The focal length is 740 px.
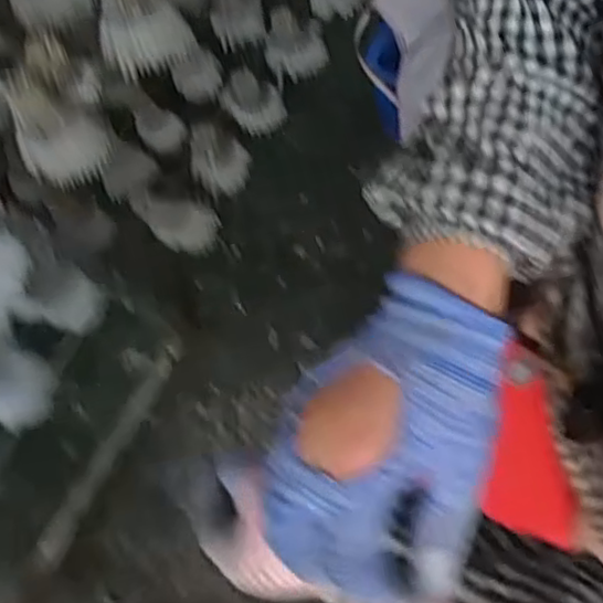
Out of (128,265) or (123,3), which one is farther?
(128,265)

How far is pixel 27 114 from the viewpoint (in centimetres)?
82.5

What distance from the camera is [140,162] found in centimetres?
124.5

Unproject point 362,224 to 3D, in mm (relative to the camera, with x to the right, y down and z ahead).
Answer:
(121, -153, 1434)

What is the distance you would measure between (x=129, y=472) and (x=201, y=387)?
0.175m

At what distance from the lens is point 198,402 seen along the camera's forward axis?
1401 millimetres

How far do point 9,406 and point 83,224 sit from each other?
30.0cm

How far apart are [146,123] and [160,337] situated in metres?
0.389

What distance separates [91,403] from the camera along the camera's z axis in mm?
1434

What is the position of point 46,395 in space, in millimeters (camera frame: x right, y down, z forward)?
(-395, 137, 1270)

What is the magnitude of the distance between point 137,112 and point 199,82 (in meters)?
0.124

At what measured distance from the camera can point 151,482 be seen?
137.2cm

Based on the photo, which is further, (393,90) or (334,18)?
(334,18)

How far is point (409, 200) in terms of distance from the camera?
342 millimetres

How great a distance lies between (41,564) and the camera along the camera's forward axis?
1296 millimetres

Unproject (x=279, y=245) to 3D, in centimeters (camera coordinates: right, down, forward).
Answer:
(-3.8, -11.2, 143.1)

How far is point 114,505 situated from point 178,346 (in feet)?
0.889

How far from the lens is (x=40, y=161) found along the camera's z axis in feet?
2.845

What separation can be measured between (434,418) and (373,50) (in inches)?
31.73

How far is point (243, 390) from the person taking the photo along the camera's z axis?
141.9 cm

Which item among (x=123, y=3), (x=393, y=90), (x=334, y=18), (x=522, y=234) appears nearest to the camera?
(x=522, y=234)

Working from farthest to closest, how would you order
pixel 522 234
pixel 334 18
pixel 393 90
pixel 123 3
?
1. pixel 334 18
2. pixel 393 90
3. pixel 123 3
4. pixel 522 234

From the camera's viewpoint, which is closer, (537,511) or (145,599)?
(537,511)
